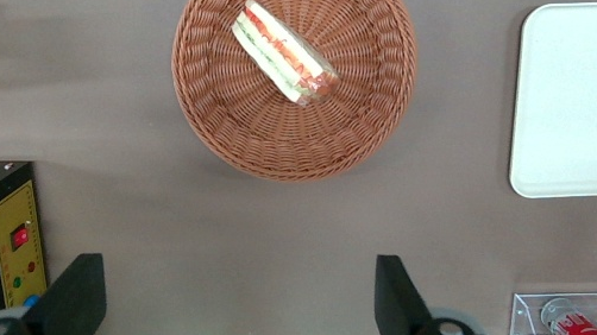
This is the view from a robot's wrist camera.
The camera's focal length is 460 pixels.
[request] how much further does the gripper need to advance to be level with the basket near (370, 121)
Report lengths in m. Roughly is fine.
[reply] 0.43 m.
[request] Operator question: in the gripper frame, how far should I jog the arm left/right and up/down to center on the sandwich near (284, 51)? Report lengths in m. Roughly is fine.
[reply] Right 0.02 m, up 0.06 m.
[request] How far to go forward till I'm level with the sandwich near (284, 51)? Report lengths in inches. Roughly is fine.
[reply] 14 in.
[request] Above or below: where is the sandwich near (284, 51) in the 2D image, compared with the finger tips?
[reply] Above.
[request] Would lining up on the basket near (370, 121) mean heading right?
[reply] Yes.
